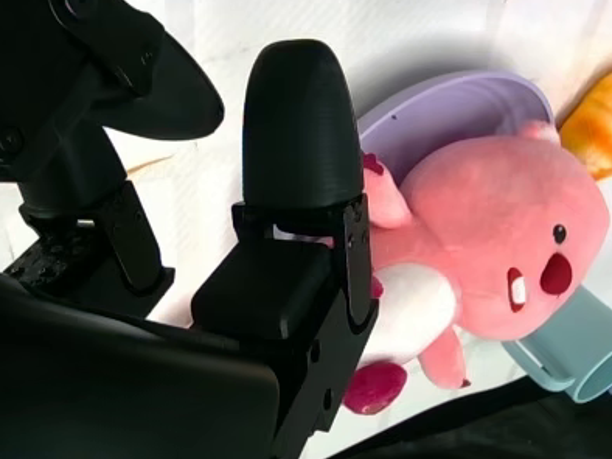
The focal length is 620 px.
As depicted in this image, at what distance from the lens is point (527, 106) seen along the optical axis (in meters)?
0.352

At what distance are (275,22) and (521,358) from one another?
0.369 metres

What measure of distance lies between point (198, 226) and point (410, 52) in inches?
5.42

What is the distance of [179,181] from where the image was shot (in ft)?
0.933

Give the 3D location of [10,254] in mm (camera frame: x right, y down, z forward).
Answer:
(-129, 11, 263)

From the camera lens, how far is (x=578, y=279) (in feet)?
1.057

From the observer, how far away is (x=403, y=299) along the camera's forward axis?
0.289m

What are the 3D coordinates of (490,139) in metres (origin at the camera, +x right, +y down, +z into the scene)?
(0.097, -0.048, 0.326)

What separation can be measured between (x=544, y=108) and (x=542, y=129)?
0.95 inches

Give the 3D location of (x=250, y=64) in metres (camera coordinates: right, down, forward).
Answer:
(-0.024, -0.072, 0.268)

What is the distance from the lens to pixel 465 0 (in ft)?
1.009

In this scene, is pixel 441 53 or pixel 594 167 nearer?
pixel 441 53

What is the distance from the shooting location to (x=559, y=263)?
308 millimetres

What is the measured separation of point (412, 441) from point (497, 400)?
188 mm

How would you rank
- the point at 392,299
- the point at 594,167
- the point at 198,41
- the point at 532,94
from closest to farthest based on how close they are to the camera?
the point at 198,41
the point at 392,299
the point at 532,94
the point at 594,167

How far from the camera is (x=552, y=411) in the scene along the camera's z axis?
103.2cm

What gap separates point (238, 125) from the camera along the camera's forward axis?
11.16 inches

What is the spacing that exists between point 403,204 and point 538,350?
27.6 cm

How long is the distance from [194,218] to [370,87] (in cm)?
10.9

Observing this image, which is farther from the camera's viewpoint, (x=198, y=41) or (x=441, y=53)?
(x=441, y=53)

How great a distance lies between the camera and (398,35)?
11.77 inches

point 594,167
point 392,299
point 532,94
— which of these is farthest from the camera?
point 594,167

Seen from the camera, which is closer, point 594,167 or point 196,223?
point 196,223
